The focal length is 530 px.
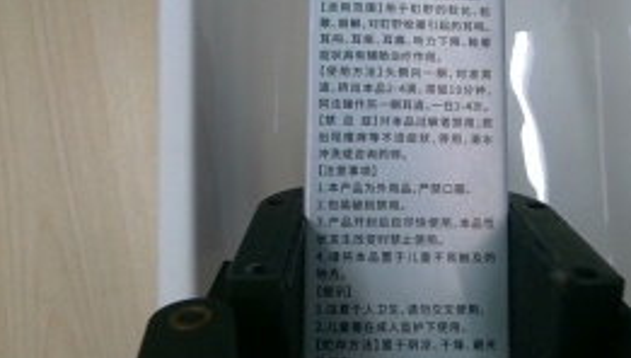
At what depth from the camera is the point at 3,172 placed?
0.823 feet

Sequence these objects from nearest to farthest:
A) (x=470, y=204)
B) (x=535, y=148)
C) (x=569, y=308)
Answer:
(x=569, y=308) < (x=470, y=204) < (x=535, y=148)

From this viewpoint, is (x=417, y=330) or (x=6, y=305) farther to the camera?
(x=6, y=305)

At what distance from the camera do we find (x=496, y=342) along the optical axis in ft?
0.276

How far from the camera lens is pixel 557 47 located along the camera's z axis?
23.2 cm

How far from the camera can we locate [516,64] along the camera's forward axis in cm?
23.3

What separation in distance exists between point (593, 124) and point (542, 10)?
0.186 feet

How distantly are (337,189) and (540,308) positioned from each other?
0.036 meters

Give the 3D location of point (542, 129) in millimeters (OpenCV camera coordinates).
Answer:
(101, -22, 228)

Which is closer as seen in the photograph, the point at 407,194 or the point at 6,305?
the point at 407,194

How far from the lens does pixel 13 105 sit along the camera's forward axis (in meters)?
0.255

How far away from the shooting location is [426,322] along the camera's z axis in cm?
8.5

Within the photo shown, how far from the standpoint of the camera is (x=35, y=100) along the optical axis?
0.255m

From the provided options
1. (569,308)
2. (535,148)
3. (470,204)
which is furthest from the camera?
(535,148)

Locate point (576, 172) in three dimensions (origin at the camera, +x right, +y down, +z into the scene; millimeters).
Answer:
(115, -3, 224)

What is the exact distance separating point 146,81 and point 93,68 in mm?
27

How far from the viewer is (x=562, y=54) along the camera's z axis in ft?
0.759

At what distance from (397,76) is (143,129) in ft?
0.601

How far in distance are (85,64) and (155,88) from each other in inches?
1.43

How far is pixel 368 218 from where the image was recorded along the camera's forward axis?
0.088m

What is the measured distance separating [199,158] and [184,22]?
0.028 m

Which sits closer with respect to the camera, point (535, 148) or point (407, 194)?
point (407, 194)

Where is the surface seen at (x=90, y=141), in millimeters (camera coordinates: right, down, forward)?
(-103, -17, 250)
